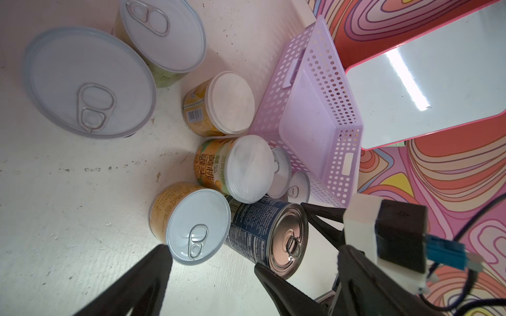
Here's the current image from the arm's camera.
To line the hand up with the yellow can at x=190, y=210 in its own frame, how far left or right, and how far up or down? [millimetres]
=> The in-plane displacement from the gripper axis to the yellow can at x=190, y=210 amounts to 65 millimetres to the left and 41 millimetres down.
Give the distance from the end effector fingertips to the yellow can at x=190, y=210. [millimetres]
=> 109 millimetres in a straight line.
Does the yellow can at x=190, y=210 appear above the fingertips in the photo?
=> Yes.
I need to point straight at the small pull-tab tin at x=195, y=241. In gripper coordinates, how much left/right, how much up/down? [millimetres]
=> Shift 61 millimetres to the left and 73 millimetres down.
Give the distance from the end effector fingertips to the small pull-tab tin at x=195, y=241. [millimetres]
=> 115 millimetres in a straight line.
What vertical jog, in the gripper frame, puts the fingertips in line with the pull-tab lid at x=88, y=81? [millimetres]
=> The up/down offset of the pull-tab lid at x=88, y=81 from the tool axis, in gripper coordinates, is 75 millimetres up.
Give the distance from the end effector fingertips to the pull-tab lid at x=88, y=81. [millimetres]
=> 159 millimetres in a straight line.
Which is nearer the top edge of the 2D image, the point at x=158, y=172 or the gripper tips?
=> The point at x=158, y=172 is nearer the top of the 2D image than the gripper tips.
